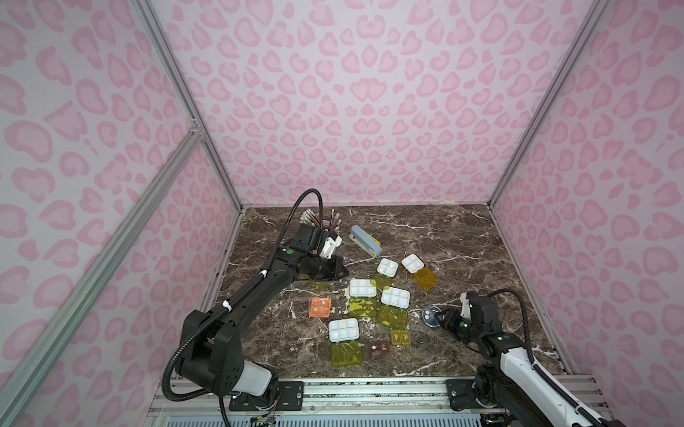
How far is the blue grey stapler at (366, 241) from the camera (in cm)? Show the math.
Edge pixels: (351, 228), (380, 254)
Physical size: about 15.8 cm
Size in the image = sqrt((380 - 351)^2 + (254 - 228)^2) = 39 px
Focal length: about 270 px
Depth = focal length * physical size / size in the image = 270 * 15.8 / 39 = 109.4 cm
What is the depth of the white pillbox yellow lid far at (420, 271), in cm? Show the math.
Edge pixels: (405, 256), (434, 286)
Physical size: about 15.3 cm
Size in the image = sqrt((434 - 405)^2 + (286 - 256)^2) = 42 px
Depth = focal length * physical size / size in the image = 270 * 15.3 / 42 = 98.4 cm
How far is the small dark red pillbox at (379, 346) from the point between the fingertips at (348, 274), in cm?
25.2
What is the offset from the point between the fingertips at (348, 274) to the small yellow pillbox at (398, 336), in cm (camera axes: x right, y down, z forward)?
15.8, 19.9, 1.6
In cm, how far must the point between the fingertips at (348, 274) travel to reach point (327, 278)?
10.6
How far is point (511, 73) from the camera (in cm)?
84.7
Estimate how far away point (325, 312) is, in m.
0.900
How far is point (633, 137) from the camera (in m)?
0.657
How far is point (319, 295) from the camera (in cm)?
95.2
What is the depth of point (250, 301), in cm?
48.8
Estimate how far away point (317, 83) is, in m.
0.876
